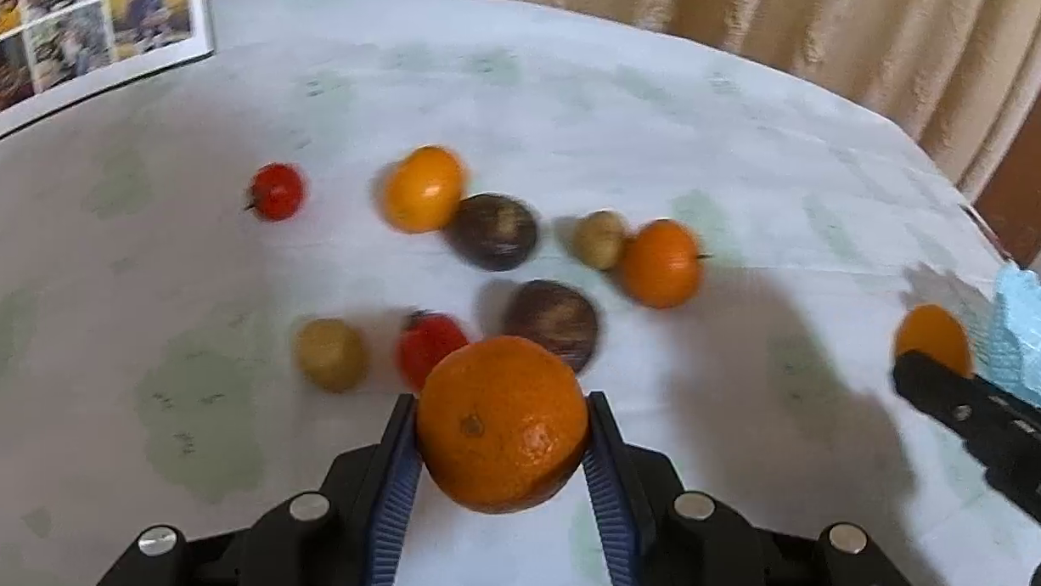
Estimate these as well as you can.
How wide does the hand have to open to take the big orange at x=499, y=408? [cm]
Somewhere near 3.5 centimeters.

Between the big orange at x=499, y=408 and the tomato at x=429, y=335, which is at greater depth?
Farther: the tomato

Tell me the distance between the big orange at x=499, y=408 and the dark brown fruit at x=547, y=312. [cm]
Close to 9.7 centimeters.

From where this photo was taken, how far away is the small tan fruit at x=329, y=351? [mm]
Depth: 169 millimeters.

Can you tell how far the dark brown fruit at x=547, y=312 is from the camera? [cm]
Roughly 19.4 centimeters.

